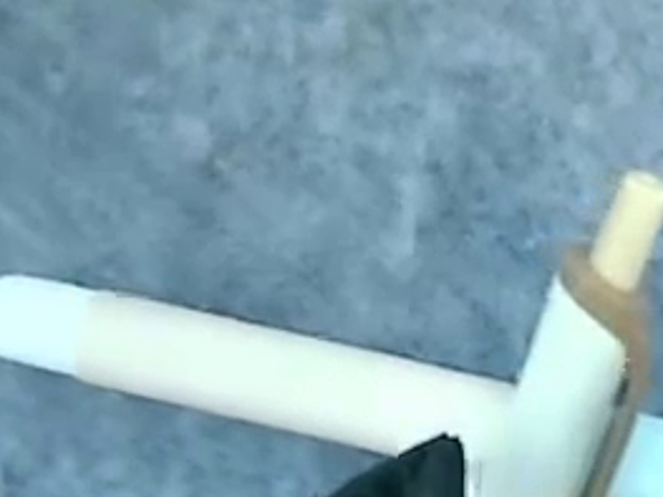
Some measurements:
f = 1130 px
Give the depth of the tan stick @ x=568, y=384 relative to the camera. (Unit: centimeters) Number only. 11.8
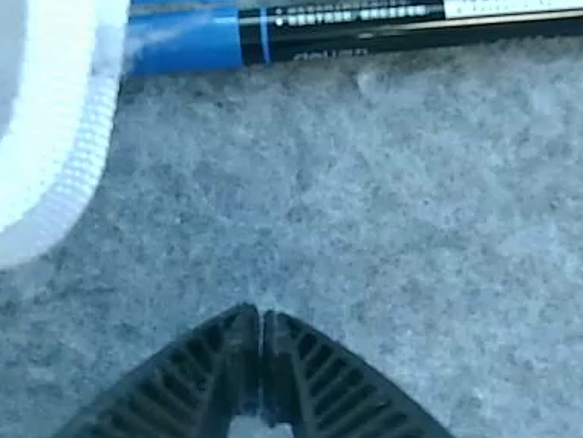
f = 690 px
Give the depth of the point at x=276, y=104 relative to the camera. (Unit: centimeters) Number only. 14.2
